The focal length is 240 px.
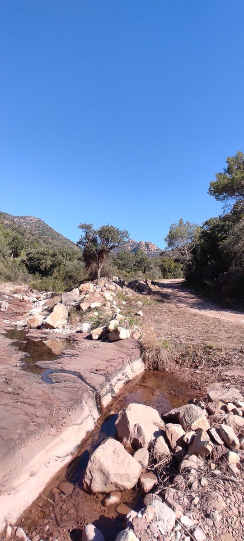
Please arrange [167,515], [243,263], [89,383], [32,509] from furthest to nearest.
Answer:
[243,263] > [89,383] > [32,509] > [167,515]

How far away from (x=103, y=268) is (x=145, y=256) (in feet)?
77.5

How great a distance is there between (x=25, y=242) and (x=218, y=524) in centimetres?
4144

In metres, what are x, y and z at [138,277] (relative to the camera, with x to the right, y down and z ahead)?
(1.96, 0.86, 28.09)

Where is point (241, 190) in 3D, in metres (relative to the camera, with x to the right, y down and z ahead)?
(6.96, -4.72, 14.19)

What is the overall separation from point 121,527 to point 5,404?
203 centimetres

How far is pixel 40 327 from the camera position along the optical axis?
9.55 meters

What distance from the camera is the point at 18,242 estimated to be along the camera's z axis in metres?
38.1

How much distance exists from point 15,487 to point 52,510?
0.48 meters

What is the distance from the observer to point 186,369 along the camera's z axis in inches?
235

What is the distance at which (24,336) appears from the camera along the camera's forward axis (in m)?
8.53

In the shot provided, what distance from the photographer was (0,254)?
97.3 ft

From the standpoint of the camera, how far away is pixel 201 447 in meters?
2.76

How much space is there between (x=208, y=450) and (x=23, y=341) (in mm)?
6642

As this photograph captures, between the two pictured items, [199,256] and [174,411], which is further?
[199,256]

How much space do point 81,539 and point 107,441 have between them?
0.93 meters

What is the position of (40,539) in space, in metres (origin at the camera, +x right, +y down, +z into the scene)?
(-0.74, 2.45, 2.20)

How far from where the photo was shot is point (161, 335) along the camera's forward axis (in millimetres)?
7598

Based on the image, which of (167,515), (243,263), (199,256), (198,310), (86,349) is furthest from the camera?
(199,256)

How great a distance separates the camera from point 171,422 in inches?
149

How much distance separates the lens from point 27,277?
25.4m

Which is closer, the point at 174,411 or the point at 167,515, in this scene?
the point at 167,515

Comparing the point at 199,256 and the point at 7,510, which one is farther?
the point at 199,256
